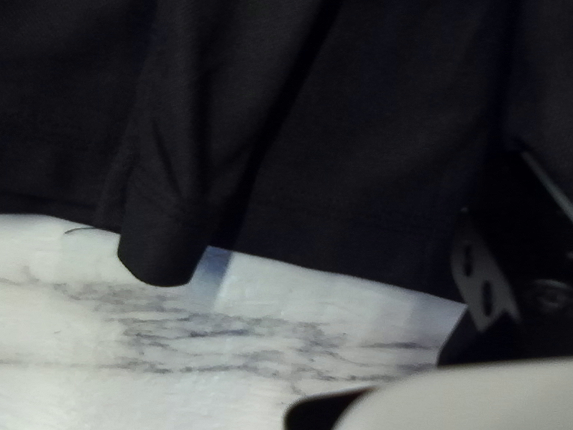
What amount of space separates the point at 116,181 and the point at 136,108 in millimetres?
23

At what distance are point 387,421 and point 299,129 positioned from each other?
0.158 meters

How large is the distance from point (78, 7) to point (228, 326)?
120 millimetres

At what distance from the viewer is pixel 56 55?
199mm

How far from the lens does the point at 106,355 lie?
0.260 m

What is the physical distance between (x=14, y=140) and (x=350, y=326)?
0.434ft

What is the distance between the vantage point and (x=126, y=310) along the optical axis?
0.830 feet

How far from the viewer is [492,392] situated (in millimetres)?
79

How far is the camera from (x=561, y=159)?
167mm

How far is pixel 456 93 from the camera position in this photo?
0.229m

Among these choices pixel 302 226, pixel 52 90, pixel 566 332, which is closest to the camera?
pixel 566 332

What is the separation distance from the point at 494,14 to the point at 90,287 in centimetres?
15.1

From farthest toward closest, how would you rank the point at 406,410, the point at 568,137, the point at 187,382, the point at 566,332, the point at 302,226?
the point at 187,382, the point at 302,226, the point at 568,137, the point at 566,332, the point at 406,410

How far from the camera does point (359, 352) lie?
0.905ft

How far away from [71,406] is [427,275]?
5.23 inches

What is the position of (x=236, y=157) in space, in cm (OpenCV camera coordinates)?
(-1.4, -1.6, 21.0)

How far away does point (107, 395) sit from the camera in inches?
10.53

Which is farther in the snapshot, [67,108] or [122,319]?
[122,319]

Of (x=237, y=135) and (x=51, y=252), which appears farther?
(x=51, y=252)

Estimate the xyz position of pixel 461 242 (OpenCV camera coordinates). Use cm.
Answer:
(3.2, 0.5, 14.5)

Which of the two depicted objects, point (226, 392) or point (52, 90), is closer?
point (52, 90)

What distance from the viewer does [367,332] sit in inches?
10.73

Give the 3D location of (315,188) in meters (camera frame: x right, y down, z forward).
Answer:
(0.009, -0.008, 0.238)
